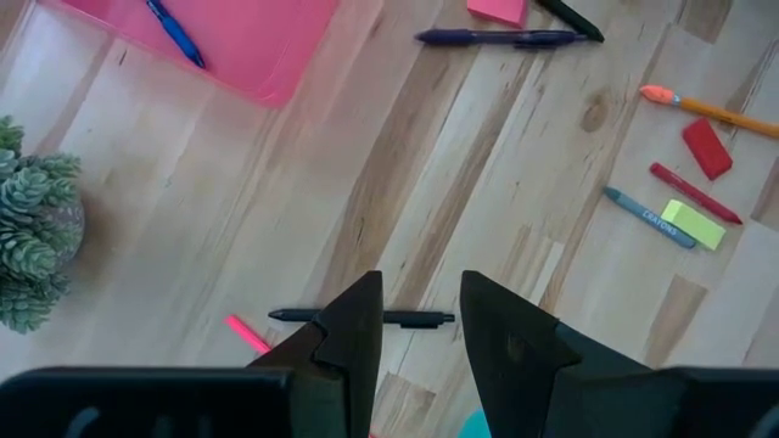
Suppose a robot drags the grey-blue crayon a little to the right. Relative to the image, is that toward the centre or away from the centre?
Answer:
away from the centre
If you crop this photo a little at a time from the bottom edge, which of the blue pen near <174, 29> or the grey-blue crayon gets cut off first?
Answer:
the grey-blue crayon
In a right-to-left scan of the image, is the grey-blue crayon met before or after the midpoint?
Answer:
before
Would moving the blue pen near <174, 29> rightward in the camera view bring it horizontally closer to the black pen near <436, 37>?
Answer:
yes
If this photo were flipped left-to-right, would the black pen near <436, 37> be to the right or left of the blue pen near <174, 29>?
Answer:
left
